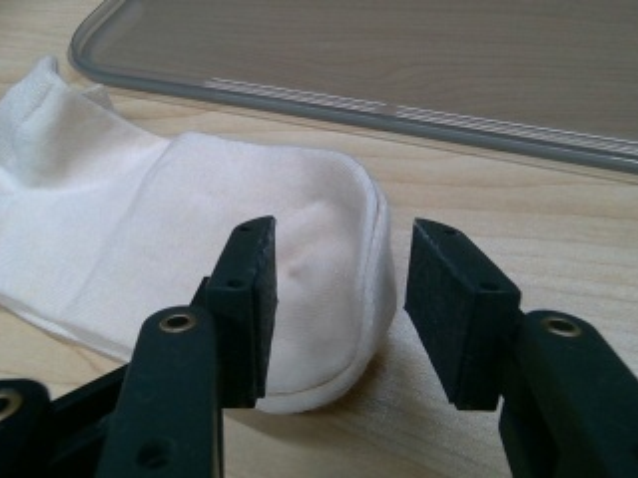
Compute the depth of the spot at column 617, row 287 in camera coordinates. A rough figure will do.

About 0.13 m

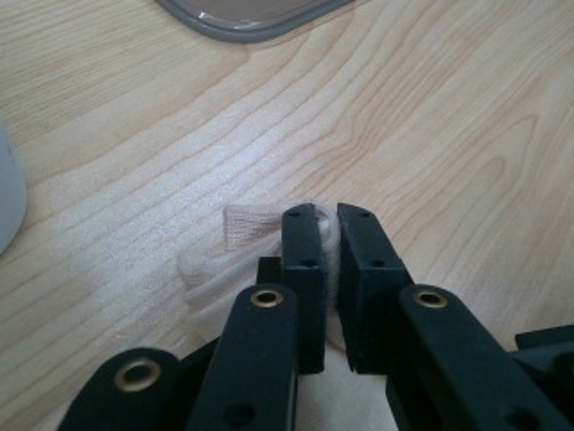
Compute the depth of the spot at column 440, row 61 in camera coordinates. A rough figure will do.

About 0.22 m

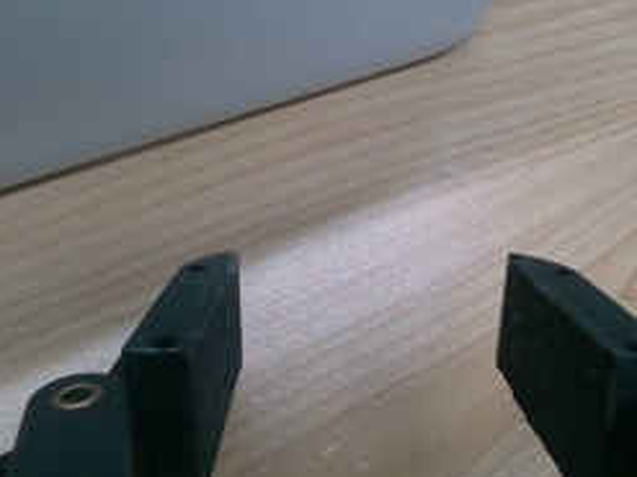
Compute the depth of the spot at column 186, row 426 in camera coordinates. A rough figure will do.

About 0.07 m

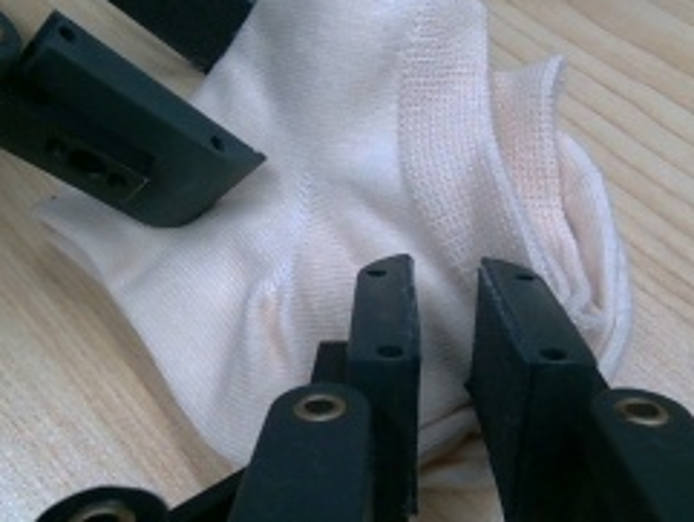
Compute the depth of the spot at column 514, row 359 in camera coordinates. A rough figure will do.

About 0.07 m

